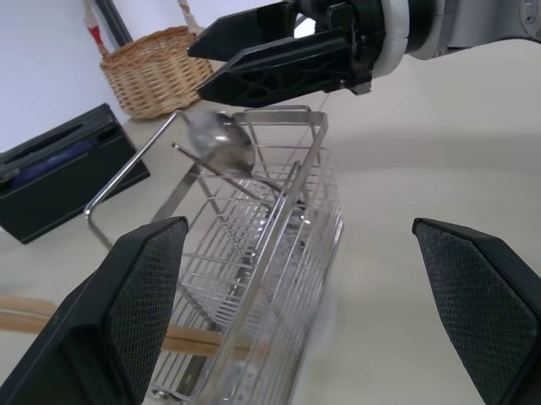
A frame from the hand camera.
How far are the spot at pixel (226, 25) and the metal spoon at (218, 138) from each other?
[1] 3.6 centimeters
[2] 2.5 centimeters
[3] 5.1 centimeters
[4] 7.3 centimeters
[4]
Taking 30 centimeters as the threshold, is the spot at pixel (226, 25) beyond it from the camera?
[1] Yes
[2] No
[2]
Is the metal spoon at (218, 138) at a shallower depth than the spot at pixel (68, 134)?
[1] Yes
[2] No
[1]
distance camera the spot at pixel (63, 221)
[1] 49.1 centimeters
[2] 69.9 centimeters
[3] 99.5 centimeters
[1]
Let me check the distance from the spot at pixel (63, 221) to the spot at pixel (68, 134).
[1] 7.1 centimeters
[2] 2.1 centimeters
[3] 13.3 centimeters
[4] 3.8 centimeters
[3]
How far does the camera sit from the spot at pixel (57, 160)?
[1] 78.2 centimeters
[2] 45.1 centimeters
[2]
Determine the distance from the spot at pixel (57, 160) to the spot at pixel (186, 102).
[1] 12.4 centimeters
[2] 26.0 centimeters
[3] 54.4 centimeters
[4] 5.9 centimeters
[2]
